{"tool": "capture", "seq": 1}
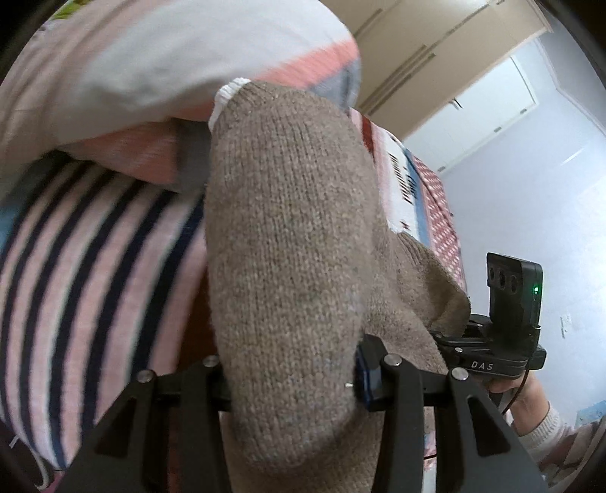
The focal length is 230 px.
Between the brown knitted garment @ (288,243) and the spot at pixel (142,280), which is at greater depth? the spot at pixel (142,280)
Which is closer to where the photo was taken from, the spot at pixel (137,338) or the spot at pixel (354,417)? the spot at pixel (354,417)
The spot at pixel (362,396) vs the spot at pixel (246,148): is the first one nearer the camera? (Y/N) Y
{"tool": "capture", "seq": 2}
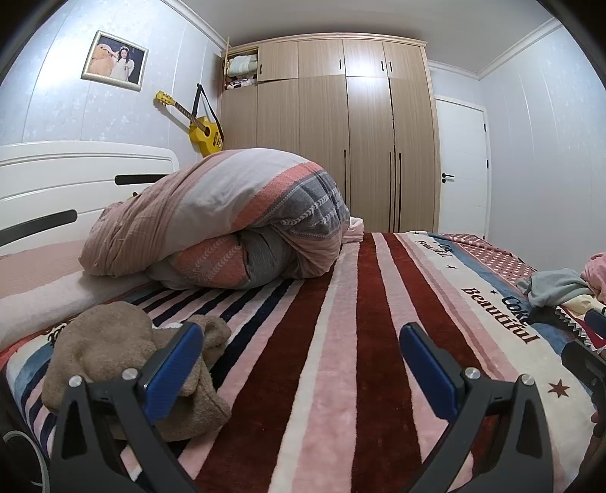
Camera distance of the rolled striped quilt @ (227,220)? 460 mm
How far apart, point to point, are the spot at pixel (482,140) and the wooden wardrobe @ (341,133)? 1887 mm
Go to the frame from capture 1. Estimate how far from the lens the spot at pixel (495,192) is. 1663 mm
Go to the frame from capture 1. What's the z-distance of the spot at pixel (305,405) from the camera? 71 mm
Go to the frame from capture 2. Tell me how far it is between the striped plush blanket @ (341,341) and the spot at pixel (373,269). 379 mm
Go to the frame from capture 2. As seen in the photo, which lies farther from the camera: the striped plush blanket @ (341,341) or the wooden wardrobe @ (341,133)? the wooden wardrobe
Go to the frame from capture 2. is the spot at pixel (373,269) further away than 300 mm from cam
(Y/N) Y
